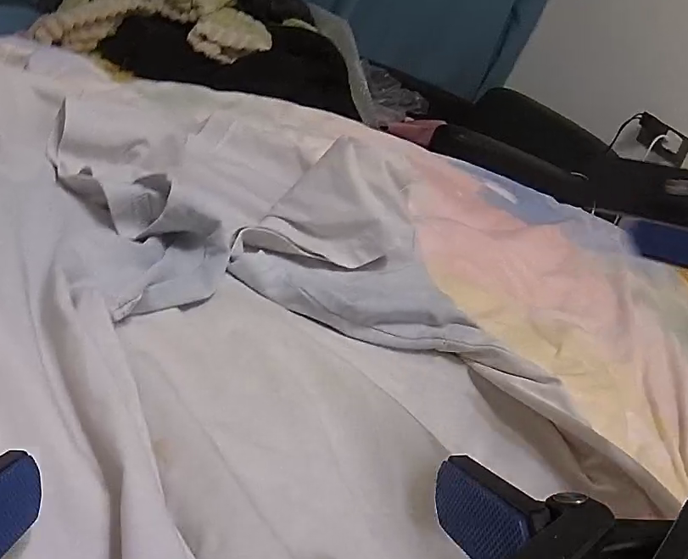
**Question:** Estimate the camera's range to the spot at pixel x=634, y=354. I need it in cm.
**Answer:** 57.0 cm

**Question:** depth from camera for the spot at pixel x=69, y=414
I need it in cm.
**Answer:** 19.1 cm

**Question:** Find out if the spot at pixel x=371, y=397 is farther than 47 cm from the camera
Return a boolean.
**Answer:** false

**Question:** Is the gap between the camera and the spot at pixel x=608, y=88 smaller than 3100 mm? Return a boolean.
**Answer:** true

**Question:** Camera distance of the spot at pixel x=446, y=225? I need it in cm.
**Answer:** 60.2 cm

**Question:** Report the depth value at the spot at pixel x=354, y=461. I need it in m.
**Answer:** 0.248 m

